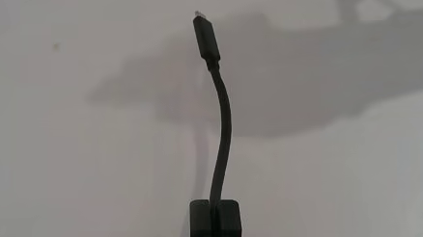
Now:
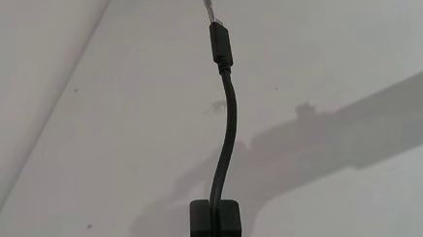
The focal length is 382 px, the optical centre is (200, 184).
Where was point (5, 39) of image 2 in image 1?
out of view
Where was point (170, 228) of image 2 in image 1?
[181, 80]
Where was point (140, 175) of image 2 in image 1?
[156, 10]
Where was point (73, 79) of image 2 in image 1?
out of view
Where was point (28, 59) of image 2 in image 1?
out of view
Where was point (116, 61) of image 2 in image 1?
out of view
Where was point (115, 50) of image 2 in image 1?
out of view
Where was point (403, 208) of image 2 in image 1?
out of view
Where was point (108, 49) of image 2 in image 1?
out of view
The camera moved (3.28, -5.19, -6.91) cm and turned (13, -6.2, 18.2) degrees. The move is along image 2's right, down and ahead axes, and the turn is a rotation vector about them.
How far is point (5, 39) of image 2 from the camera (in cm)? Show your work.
Same point in image 1: out of view, so can't triangulate
Depth ≈ 60.7 cm
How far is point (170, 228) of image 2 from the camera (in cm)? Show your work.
Same point in image 1: (181, 80)
Lens distortion: small
Without the rotation = (181, 80) rotated by (-13, 6.2, -18.2) degrees = (205, 172)
Disparity in y = 172 - 228 = -56 px
Pixels from centre = 172 - 184 = -12 px
Depth = (focal length * move down - pixels from centre * move ahead) / disparity = (382 * (-5.19) - (-12) * (-6.91)) / (-56) = (-1982.58 - 82.92) / (-56) = -2065.5 / (-56) = 36.9 cm
